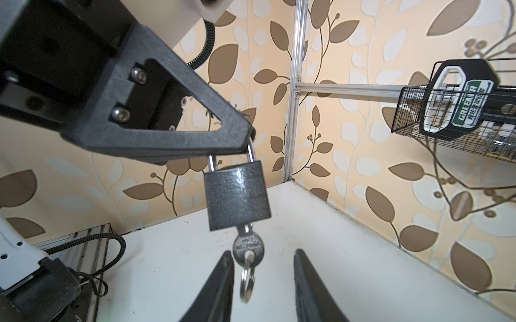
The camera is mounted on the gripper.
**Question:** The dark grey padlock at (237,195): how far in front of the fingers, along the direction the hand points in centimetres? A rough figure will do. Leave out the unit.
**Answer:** 1

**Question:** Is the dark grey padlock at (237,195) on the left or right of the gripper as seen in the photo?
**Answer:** left

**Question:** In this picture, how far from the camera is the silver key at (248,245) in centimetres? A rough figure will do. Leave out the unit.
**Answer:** 9

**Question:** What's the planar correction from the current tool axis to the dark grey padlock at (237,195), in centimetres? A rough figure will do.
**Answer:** 1 left, then 3 up

